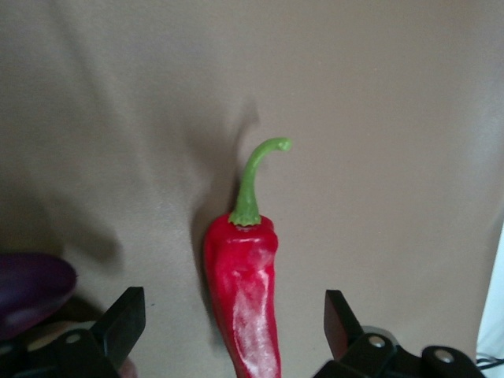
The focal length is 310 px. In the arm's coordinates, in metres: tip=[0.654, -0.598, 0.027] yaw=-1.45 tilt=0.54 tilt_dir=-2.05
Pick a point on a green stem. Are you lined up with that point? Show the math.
Green stem: pixel (246, 214)
Where the gripper would land: (231, 300)
Error right in the image ≈ 0.016 m
Error up in the image ≈ 0.045 m
Image right, in the arm's axes = (cos(yaw), sin(yaw)) = (cos(-1.45), sin(-1.45)) = (0.121, -0.993)
Image up, in the arm's axes = (-sin(yaw), cos(yaw)) = (0.993, 0.121)
Move = error right × image right + error up × image up = 0.016 × (0.121, -0.993) + 0.045 × (0.993, 0.121) = (0.047, -0.010) m
Target = tip + move = (0.654, -0.598) + (0.047, -0.010) = (0.701, -0.608) m
Distance to move = √(0.047² + (-0.010)²) = 0.048 m
Lined up (within 0.02 m)? 0.048 ≥ 0.02, so no
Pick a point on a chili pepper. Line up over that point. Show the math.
Chili pepper: pixel (240, 238)
Where the gripper would land: (231, 300)
Error right in the image ≈ 0.009 m
Error up in the image ≈ 0.036 m
Image right, in the arm's axes = (cos(yaw), sin(yaw)) = (cos(-1.45), sin(-1.45)) = (0.121, -0.993)
Image up, in the arm's axes = (-sin(yaw), cos(yaw)) = (0.993, 0.121)
Move = error right × image right + error up × image up = 0.009 × (0.121, -0.993) + 0.036 × (0.993, 0.121) = (0.037, -0.005) m
Target = tip + move = (0.654, -0.598) + (0.037, -0.005) = (0.691, -0.603) m
Distance to move = √(0.037² + (-0.005)²) = 0.037 m
Lined up to begin with (within 0.02 m)? 0.037 ≥ 0.02, so no
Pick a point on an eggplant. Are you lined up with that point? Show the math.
Eggplant: pixel (37, 281)
Where the gripper would land: (231, 300)
Error right in the image ≈ -0.083 m
Error up in the image ≈ 0.040 m
Image right, in the arm's axes = (cos(yaw), sin(yaw)) = (cos(-1.45), sin(-1.45)) = (0.121, -0.993)
Image up, in the arm's axes = (-sin(yaw), cos(yaw)) = (0.993, 0.121)
Move = error right × image right + error up × image up = -0.083 × (0.121, -0.993) + 0.040 × (0.993, 0.121) = (0.030, 0.087) m
Target = tip + move = (0.654, -0.598) + (0.030, 0.087) = (0.684, -0.511) m
Distance to move = √(0.030² + 0.087²) = 0.092 m
Lined up (within 0.02 m)? 0.092 ≥ 0.02, so no
